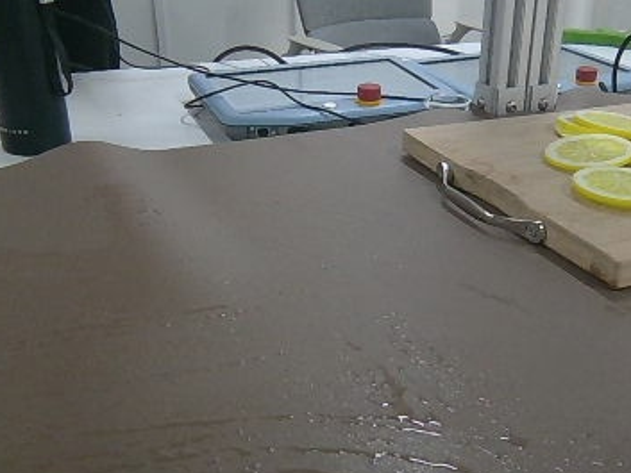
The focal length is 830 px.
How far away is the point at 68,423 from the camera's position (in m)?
0.325

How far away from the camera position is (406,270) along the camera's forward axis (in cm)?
43.8

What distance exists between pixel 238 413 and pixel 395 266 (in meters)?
0.145

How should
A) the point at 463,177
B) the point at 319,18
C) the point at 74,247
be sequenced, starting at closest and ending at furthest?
the point at 74,247
the point at 463,177
the point at 319,18

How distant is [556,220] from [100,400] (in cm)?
25.8

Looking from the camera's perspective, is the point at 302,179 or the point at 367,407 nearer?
the point at 367,407

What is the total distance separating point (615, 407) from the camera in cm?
32.4

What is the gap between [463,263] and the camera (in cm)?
44.6

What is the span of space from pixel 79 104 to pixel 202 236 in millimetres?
693

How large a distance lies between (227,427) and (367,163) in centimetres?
30.8

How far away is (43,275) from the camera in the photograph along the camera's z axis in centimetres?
43.9

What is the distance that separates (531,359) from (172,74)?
98.4 cm

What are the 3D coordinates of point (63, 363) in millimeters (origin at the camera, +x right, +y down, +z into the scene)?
(-106, 54, 364)

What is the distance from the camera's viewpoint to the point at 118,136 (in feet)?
3.245

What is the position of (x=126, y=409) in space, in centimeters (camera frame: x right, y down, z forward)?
(-7.4, 6.8, 33.2)

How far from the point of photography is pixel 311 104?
0.987 metres

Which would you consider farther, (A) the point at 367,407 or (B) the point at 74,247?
(B) the point at 74,247

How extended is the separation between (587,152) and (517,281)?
0.503 feet

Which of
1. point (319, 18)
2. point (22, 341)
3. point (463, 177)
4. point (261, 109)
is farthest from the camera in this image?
point (319, 18)

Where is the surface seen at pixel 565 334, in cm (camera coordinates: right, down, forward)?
(11.6, 4.6, 37.6)

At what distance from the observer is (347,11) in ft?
7.433

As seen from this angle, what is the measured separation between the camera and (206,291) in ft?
1.380
